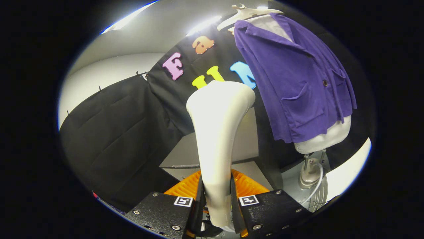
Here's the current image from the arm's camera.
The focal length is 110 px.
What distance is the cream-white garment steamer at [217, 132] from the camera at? 11.1 centimetres, roughly.
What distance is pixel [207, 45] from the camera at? 76.9 centimetres, roughly.
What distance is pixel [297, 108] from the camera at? 31.7 centimetres, roughly.
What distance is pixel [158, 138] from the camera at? 101.5 centimetres, roughly.
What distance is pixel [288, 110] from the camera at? 34.1 centimetres, roughly.
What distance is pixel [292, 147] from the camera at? 86.4 centimetres, roughly.
